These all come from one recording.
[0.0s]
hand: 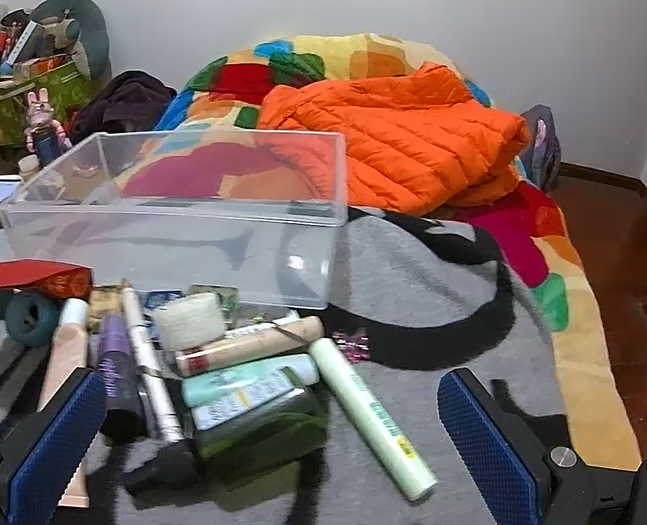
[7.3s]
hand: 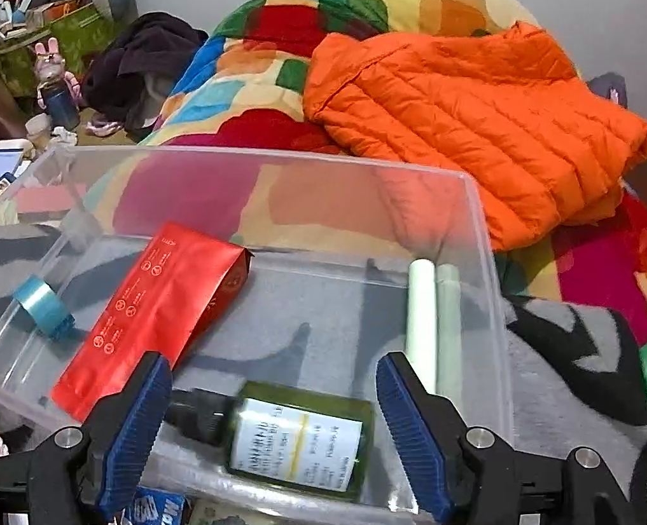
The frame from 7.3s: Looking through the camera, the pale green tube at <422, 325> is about 19.6 cm away.
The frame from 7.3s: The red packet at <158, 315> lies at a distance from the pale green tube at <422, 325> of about 13.6 cm.
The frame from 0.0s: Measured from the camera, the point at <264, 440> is 14.5 cm away.
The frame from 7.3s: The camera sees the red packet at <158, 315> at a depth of 18.8 cm.
